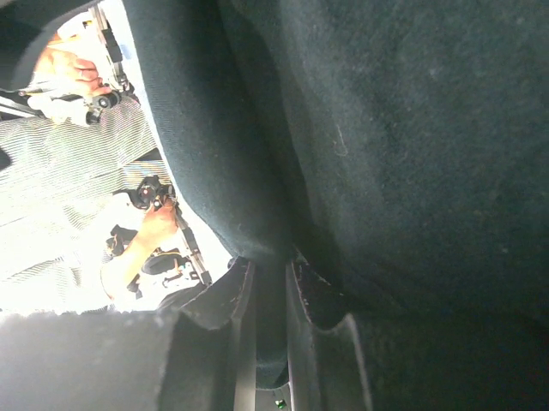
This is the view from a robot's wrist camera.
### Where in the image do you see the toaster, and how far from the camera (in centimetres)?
not in the image

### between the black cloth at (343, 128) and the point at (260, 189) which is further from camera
point at (260, 189)

